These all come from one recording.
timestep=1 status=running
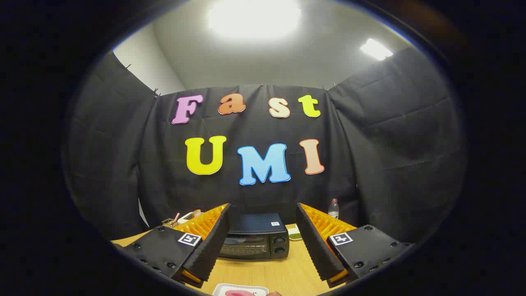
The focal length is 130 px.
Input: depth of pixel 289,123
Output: approximately 106.5 cm
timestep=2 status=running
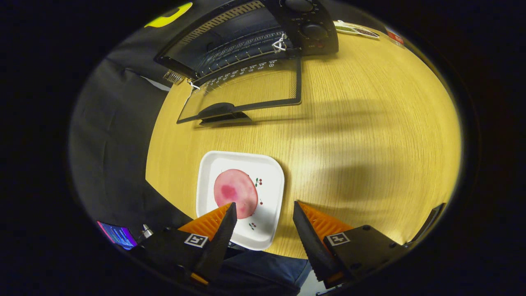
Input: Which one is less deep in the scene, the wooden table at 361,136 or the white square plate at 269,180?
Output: the wooden table
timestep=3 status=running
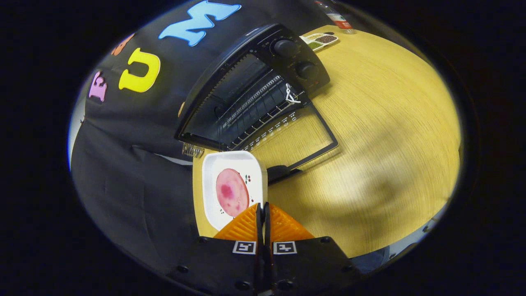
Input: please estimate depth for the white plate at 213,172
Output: approximately 22.8 cm
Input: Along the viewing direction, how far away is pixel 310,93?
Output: approximately 23.3 cm
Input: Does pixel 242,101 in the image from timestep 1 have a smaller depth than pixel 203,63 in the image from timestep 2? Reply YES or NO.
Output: NO
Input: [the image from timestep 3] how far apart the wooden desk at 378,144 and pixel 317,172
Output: approximately 12.0 cm
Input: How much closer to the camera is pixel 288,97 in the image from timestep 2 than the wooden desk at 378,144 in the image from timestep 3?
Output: 2.4 cm
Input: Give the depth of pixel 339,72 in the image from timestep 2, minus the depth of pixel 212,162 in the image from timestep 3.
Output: -7.8 cm
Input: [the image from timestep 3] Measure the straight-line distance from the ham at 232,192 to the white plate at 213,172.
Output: approximately 6.5 cm
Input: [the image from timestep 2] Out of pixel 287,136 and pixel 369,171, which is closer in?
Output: pixel 369,171
